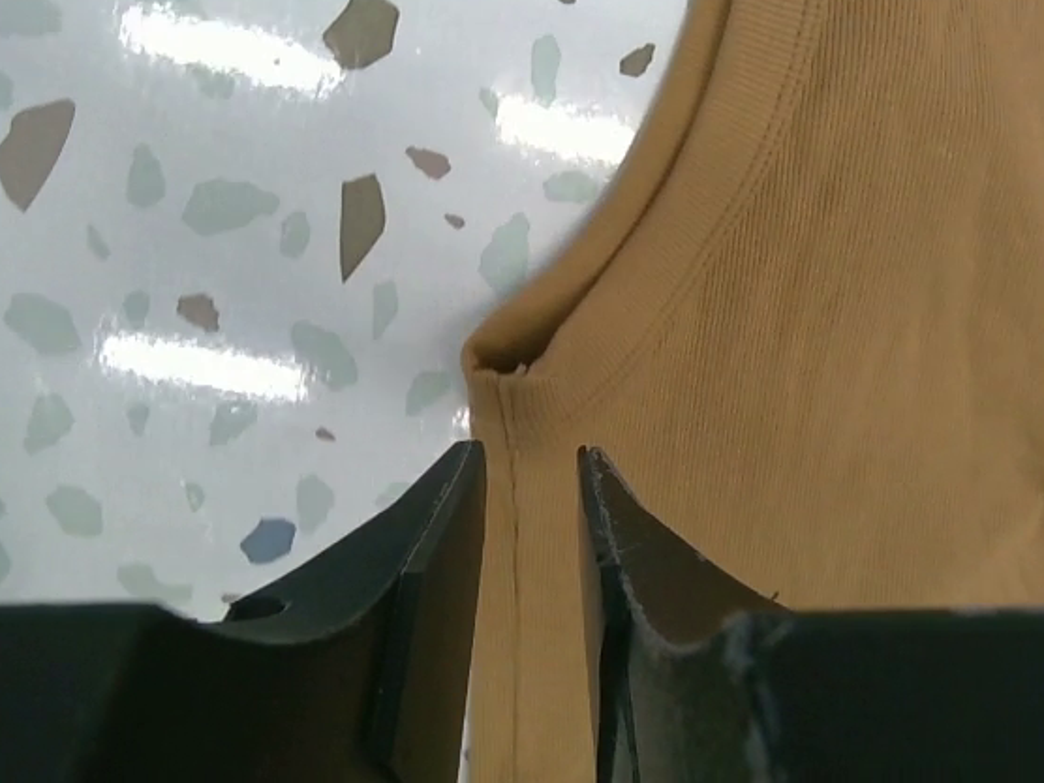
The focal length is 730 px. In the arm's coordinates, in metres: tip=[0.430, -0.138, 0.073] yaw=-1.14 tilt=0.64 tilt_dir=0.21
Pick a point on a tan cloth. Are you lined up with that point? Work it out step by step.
Tan cloth: pixel (847, 322)
Where the gripper would land if lowered vertically: (507, 390)
Offset right in the picture ~ 0.098 m
Offset up in the picture ~ 0.015 m
Picture right, in the arm's axes = (cos(yaw), sin(yaw)) = (cos(-1.14), sin(-1.14)) = (0.418, -0.909)
Picture up, in the arm's axes = (-sin(yaw), cos(yaw)) = (0.909, 0.418)
Move = offset right * picture right + offset up * picture up = 0.098 * (0.418, -0.909) + 0.015 * (0.909, 0.418) = (0.055, -0.083) m
Target = tip + move = (0.430, -0.138) + (0.055, -0.083) = (0.485, -0.221) m
Distance to move = sqrt(0.055**2 + (-0.083)**2) = 0.100 m
Lined up (within 0.02 m)? 0.100 >= 0.02, so no
